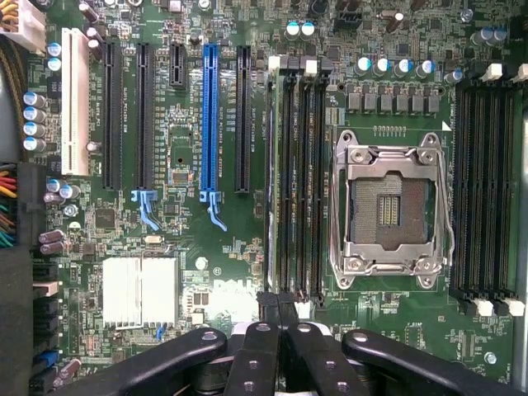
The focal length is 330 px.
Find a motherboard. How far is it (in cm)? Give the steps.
Location: (316, 150)
Endpoints: (44, 193), (519, 193)
Span in the image = 519 - 44 = 475 px
Actual span ≈ 30.6 cm
Depth = focal length * actual span / span in the image = 330 * 30.6 / 475 = 21.3 cm
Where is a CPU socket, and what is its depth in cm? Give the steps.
Location: (389, 227)
Endpoints: (391, 146), (391, 275)
Span in the image = 275 - 146 = 129 px
Actual span ≈ 8.3 cm
Depth = focal length * actual span / span in the image = 330 * 8.3 / 129 = 21.2 cm
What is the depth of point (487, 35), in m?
0.205
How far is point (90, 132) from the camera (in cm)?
20.3
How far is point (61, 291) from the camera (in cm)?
20.6
